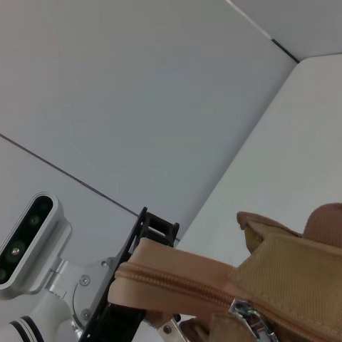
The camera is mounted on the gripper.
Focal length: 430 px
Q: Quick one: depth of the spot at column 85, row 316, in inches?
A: 14.1 inches
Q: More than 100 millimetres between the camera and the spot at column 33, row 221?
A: yep
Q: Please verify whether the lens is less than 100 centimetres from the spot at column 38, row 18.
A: yep
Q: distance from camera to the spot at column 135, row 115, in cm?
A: 73.9 centimetres
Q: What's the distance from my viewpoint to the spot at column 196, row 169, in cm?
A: 79.3 centimetres
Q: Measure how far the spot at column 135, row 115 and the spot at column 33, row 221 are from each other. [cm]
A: 39.9 centimetres
